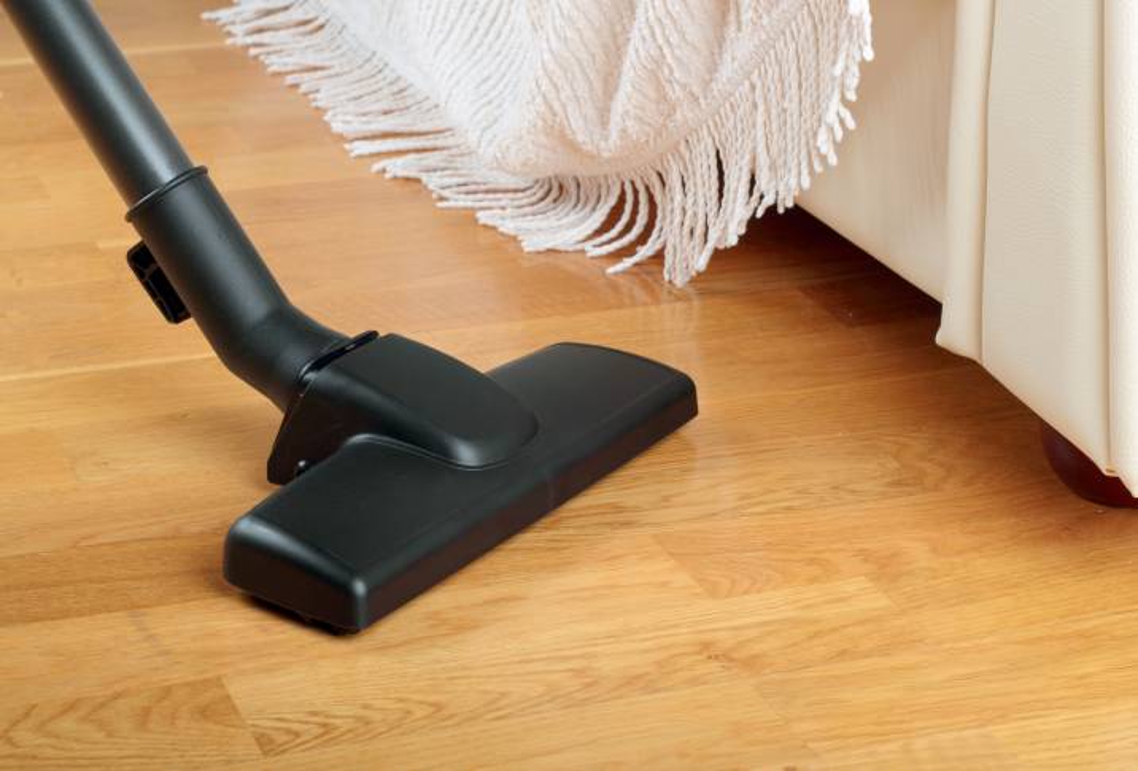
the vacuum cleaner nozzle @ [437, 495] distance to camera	1.30 m
